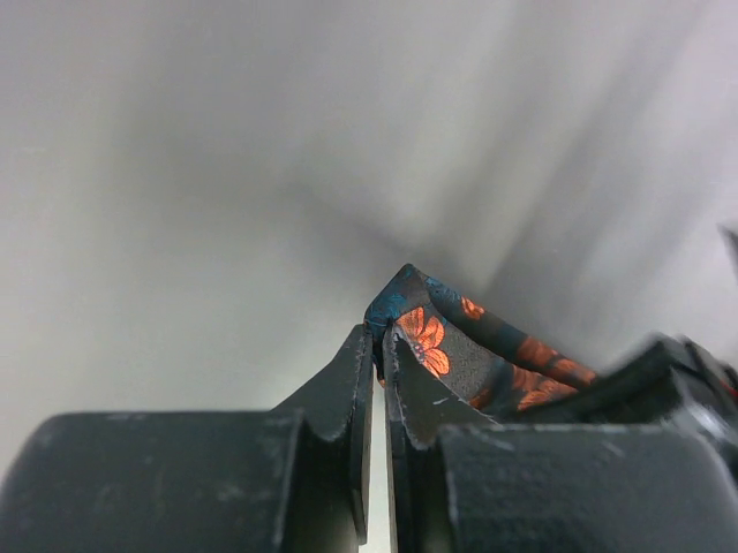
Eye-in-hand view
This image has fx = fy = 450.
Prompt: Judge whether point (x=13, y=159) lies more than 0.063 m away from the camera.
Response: yes

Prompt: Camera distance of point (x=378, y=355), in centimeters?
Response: about 12.5 cm

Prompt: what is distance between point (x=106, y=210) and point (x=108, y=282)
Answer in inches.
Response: about 1.1 in

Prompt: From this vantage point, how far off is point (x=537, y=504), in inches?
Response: about 1.2 in

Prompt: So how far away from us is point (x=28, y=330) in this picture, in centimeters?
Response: about 16.8 cm

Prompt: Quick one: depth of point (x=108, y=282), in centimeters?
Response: about 17.1 cm

